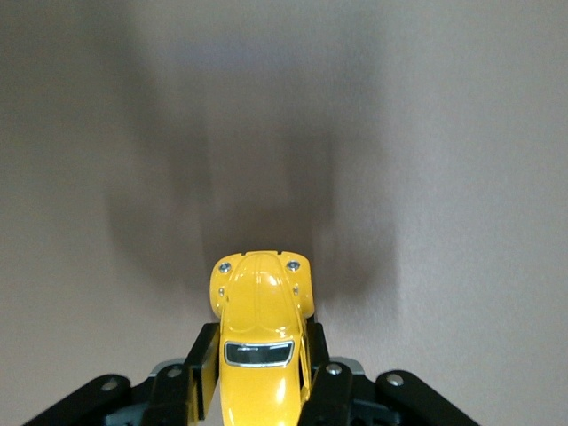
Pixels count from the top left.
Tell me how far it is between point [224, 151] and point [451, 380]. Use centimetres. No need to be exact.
16

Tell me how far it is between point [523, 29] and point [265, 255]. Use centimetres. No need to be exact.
14

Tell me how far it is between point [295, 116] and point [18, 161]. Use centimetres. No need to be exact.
14

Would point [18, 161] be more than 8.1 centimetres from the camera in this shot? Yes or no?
Yes.

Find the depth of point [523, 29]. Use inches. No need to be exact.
6

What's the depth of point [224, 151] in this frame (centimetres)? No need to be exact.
16

